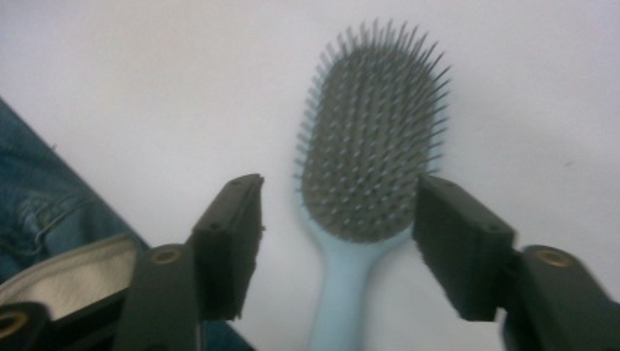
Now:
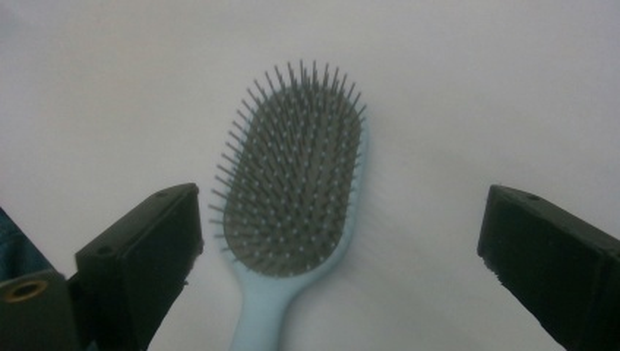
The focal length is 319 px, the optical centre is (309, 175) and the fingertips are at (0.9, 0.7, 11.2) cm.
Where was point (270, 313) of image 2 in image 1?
[354, 277]
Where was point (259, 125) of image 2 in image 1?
[338, 91]
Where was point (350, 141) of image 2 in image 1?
[431, 105]
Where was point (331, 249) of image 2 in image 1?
[409, 219]
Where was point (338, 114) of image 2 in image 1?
[419, 78]
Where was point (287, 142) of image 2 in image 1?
[369, 109]
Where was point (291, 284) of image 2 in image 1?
[375, 250]
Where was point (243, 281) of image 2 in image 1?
[327, 247]
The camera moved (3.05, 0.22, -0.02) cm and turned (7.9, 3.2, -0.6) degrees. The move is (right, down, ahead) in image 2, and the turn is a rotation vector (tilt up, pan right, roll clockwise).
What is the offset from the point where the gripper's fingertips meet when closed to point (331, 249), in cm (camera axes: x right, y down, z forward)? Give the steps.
In image 1: (409, 219)
Lens distortion: small
Corrected for the turn = (409, 219) rotated by (-7.9, -3.2, 0.6) degrees = (392, 265)
Shift in x = 392 - 331 = 61 px
Pixels from centre = 392 - 309 = 83 px
Depth = (focal length · move right - pixels from centre · move ahead) / shift = (319 · 3.05 - 83 · (-0.02)) / 61 = (972.95 - (-1.66)) / 61 = 974.61 / 61 = 16.0 cm
Right of the camera = (x - centre x) · depth / focal length = (331 - 309) · 16.0 / 319 = 1.1 cm
Down from the camera = (y - centre y) · depth / focal length = (249 - 175) · 16.0 / 319 = 3.7 cm
From the fingertips = (right, down, depth) - fingertips = (1.1, 3.7, 16.0) - (0.9, 0.7, 11.2) = (0.2, 3.0, 4.8) cm
Would closing now pinch that exact spot? no
